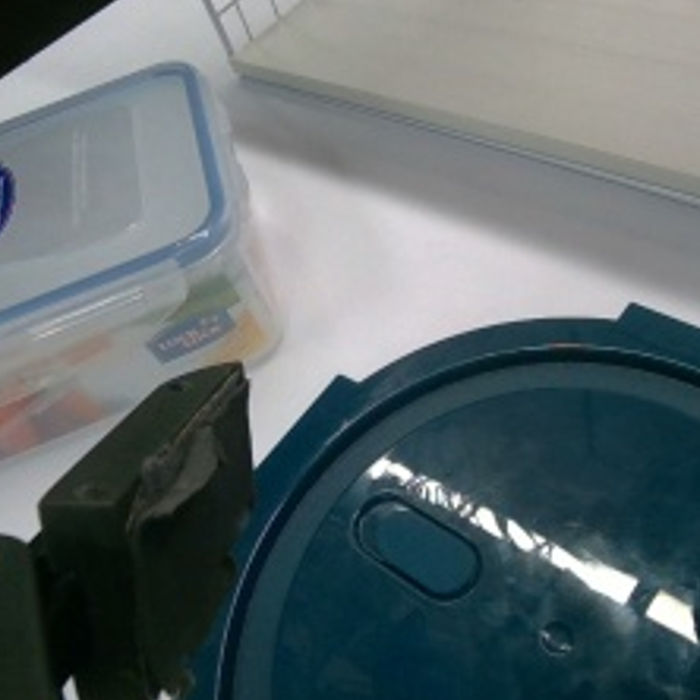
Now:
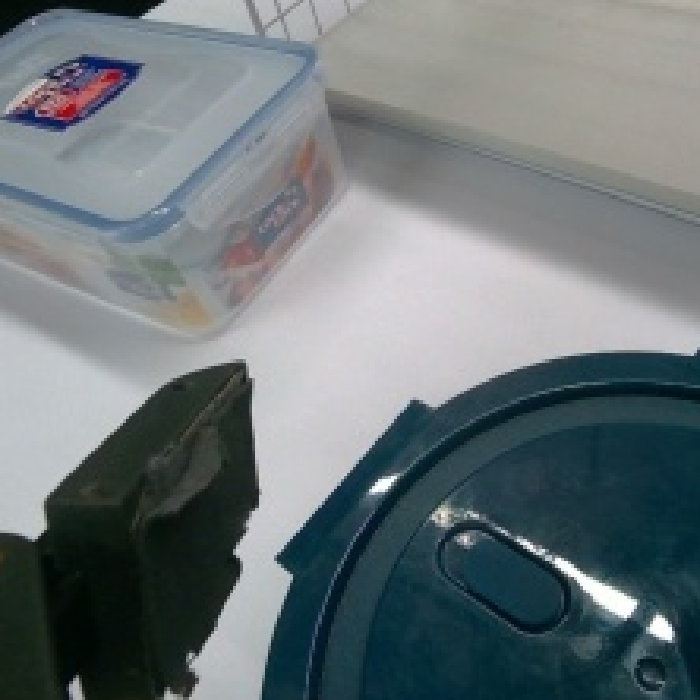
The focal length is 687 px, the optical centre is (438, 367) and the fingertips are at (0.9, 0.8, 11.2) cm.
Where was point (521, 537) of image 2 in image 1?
[437, 506]
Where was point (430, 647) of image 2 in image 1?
[342, 619]
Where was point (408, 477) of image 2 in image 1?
[329, 452]
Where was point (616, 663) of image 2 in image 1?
[523, 629]
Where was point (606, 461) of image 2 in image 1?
[526, 428]
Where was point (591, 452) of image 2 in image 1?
[511, 419]
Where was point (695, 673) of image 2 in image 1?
[603, 635]
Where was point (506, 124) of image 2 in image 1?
[456, 99]
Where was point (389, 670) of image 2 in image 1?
[301, 642]
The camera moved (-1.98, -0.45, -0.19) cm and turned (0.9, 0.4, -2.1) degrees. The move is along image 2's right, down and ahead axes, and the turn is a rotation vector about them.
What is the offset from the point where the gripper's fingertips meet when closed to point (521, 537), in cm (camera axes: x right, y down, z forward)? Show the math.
Match in image 1: (437, 506)
Lens distortion: small
Without the rotation = (437, 506) rotated by (-0.9, -0.4, 2.1) degrees = (427, 517)
Shift in x = 427 - 521 = -94 px
Pixels from centre = 427 - 438 = -11 px
Depth = (focal length * move right - pixels from centre * move ahead) / shift = (687 * (-1.98) - (-11) * (-0.19)) / (-94) = (-1360.26 - 2.09) / (-94) = -1362.35 / (-94) = 14.5 cm
Right of the camera = (x - centre x) * depth / focal length = (521 - 438) * 14.5 / 687 = 1.8 cm
Down from the camera = (y - centre y) * depth / focal length = (537 - 367) * 14.5 / 687 = 3.6 cm
From the fingertips = (right, down, depth) - fingertips = (1.8, 3.6, 14.5) - (0.9, 0.8, 11.2) = (0.9, 2.8, 3.3) cm
Would the fingertips close on that exact spot? no
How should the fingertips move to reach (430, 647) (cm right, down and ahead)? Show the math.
Match in image 1: (342, 619)
Lens distortion: small
Without the rotation = (342, 619) rotated by (-0.9, -0.4, 2.1) degrees = (327, 628)
Shift in x = 327 - 430 = -103 px
Pixels from centre = 327 - 438 = -111 px
Depth = (focal length * move right - pixels from centre * move ahead) / shift = (687 * (-1.98) - (-111) * (-0.19)) / (-103) = (-1360.26 - 21.09) / (-103) = -1381.35 / (-103) = 13.4 cm
Right of the camera = (x - centre x) * depth / focal length = (430 - 438) * 13.4 / 687 = -0.2 cm
Down from the camera = (y - centre y) * depth / focal length = (647 - 367) * 13.4 / 687 = 5.5 cm
From the fingertips = (right, down, depth) - fingertips = (-0.2, 5.5, 13.4) - (0.9, 0.8, 11.2) = (-1.1, 4.7, 2.2) cm
Would the fingertips close on that exact spot? no
